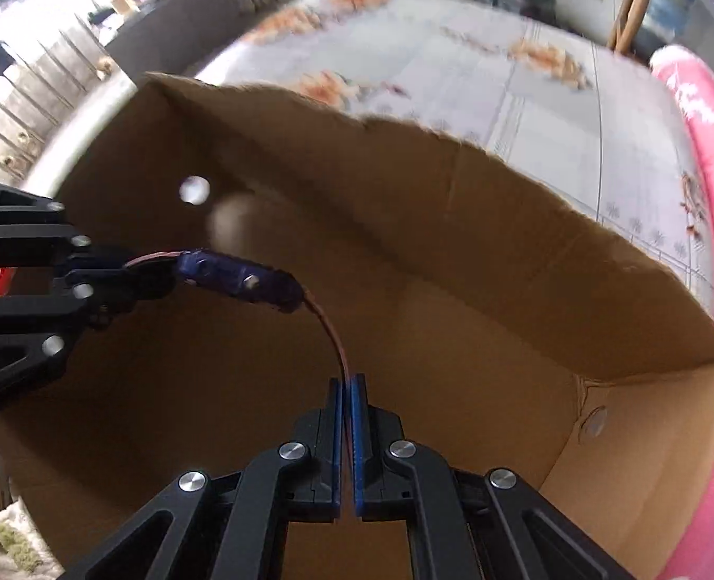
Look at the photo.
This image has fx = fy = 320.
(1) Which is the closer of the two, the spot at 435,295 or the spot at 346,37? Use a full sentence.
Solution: Looking at the spot at 435,295 and the spot at 346,37, the camera sits closer to the spot at 435,295.
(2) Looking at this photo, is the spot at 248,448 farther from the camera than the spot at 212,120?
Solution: yep
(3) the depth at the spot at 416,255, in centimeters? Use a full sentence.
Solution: In camera coordinates, the spot at 416,255 has a depth of 16.6 cm.
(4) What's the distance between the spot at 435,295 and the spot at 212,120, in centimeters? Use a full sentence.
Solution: distance from the spot at 435,295 to the spot at 212,120 is roughly 15.7 cm
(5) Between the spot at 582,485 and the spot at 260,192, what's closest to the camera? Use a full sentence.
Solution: Out of the spot at 582,485 and the spot at 260,192, closest to the camera is the spot at 582,485.
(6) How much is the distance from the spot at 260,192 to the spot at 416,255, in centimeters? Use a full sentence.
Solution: The segment joining the spot at 260,192 and the spot at 416,255 has a length of 11.1 cm.
